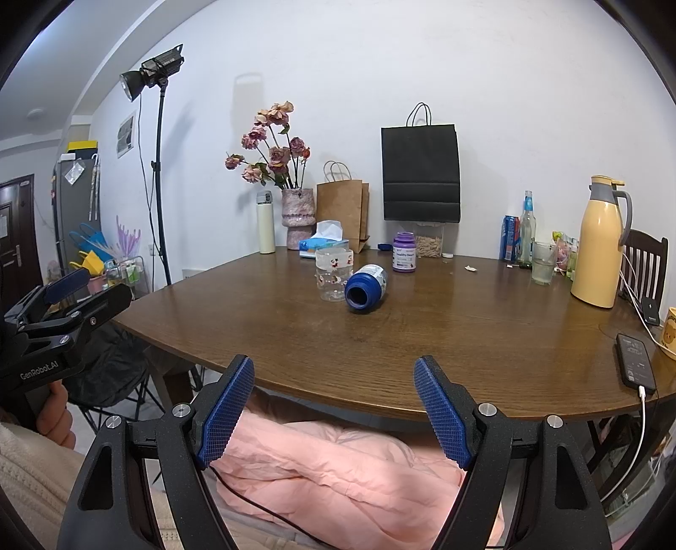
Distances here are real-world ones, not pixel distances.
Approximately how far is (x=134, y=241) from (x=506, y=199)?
2386 mm

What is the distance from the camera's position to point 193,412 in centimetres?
7.0

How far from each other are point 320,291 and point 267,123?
2.270 ft

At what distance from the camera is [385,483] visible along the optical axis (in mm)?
188

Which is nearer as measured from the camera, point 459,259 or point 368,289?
point 368,289

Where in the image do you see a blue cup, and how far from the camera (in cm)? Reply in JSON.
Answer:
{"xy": [366, 289], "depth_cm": 40.4}

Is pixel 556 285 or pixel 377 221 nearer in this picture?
pixel 556 285

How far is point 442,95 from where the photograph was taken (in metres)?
0.70

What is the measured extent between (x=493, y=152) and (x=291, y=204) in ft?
2.58

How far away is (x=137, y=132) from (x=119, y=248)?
1.03 metres

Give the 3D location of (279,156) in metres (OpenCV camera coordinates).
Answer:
(-0.189, -0.449, 0.801)

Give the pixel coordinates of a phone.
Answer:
(635, 360)

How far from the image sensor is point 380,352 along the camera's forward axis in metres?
0.31

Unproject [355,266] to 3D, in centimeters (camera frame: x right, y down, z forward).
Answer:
(6.2, -5.9, 73.0)

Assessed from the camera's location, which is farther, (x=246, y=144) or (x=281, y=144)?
(x=281, y=144)

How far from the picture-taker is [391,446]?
0.24m

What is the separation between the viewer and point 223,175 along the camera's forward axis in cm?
113.7

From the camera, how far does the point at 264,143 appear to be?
0.98 metres

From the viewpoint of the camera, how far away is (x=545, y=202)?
0.69 meters
